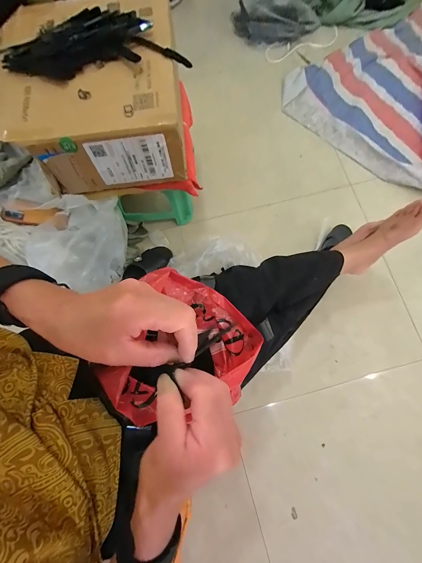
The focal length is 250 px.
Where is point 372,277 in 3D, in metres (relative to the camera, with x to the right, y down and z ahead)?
(0.486, -0.001, 0.750)

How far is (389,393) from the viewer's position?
635 mm

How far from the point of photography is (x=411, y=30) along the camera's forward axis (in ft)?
3.622

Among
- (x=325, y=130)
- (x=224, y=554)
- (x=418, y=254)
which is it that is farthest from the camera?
(x=325, y=130)

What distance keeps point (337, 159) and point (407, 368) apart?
702mm

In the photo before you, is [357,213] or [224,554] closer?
[224,554]

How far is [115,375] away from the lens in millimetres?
294

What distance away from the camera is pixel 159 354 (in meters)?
0.181

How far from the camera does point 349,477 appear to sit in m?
0.589

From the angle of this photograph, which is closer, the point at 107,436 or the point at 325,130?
the point at 107,436

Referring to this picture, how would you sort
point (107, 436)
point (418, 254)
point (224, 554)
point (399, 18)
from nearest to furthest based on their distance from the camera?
point (107, 436) < point (224, 554) < point (418, 254) < point (399, 18)

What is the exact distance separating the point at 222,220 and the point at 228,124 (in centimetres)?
39.6

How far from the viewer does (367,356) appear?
2.295 ft

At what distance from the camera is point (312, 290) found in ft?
1.842

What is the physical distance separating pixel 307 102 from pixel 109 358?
1.153 meters

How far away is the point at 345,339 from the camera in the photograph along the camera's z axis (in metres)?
0.710

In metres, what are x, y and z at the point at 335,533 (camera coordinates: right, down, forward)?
(0.319, 0.651, 0.552)

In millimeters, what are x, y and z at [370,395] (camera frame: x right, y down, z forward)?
(439, 320, 642)

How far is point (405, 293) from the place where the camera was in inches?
28.65

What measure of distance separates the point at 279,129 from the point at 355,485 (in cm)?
113.4

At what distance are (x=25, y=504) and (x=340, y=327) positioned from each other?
764 mm

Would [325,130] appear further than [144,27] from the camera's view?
Yes

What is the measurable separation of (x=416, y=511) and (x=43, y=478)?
0.883 m
